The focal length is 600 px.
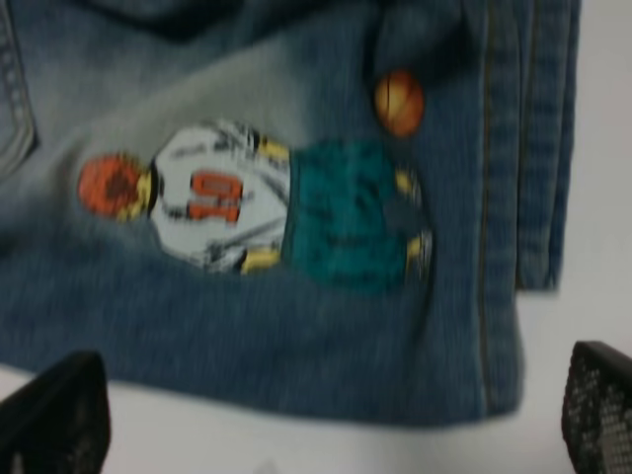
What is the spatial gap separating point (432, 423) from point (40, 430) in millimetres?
218

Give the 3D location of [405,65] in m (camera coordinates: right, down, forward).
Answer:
(0.038, -0.076, 0.264)

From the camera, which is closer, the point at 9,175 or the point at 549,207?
the point at 9,175

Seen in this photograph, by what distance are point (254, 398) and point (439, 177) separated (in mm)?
132

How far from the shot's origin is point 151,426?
28.3cm

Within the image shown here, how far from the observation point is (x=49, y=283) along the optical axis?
24.3 centimetres

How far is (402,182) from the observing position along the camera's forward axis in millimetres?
256

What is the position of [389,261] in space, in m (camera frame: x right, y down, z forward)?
(0.029, 0.009, 0.248)

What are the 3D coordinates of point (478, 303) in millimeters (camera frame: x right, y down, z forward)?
(72, 29, 273)

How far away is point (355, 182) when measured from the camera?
0.247 m

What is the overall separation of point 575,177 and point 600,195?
0.015 meters

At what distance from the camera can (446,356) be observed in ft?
0.886

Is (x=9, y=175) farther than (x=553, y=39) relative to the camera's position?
No

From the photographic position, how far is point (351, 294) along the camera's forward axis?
9.77 inches

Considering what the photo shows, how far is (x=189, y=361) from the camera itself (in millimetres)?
249

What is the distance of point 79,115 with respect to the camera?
0.249 m

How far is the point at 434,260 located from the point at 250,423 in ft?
0.378

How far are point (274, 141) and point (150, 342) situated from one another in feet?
0.317

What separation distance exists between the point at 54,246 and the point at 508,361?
0.199 m

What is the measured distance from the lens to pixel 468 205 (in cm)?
28.5
